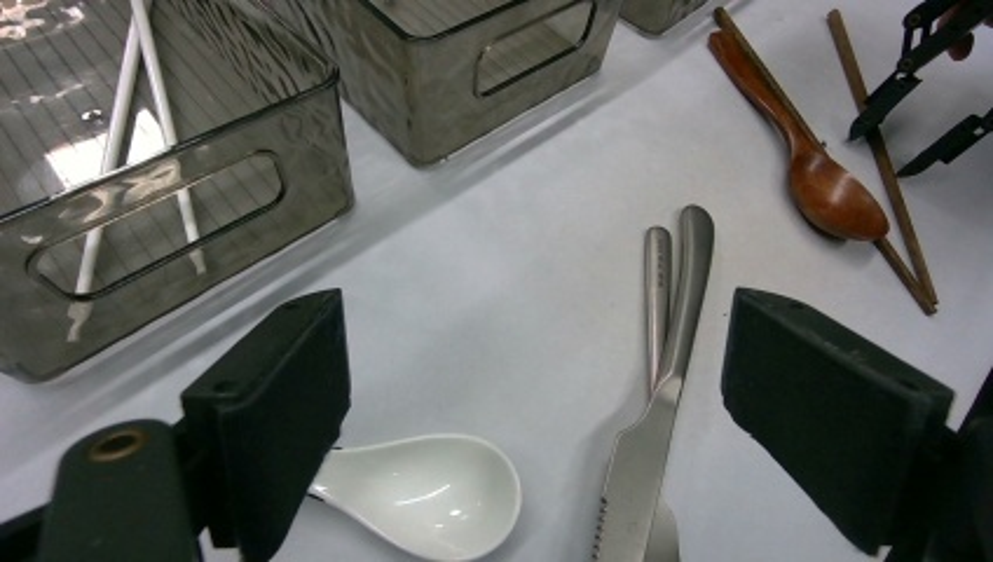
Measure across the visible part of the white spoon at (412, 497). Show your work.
Physical size ≈ 7.4 cm
Endpoints: (317, 497), (521, 497)
Size in the image = 521 - 317 = 204 px
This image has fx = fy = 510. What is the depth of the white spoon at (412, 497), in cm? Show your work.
Depth = focal length · physical size / size in the image = 510 · 7.4 / 204 = 18.5 cm
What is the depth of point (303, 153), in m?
0.201
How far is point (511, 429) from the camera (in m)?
0.206
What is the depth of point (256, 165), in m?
0.256
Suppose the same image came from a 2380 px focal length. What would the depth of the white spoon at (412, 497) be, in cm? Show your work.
Depth = focal length · physical size / size in the image = 2380 · 7.4 / 204 = 86.3 cm
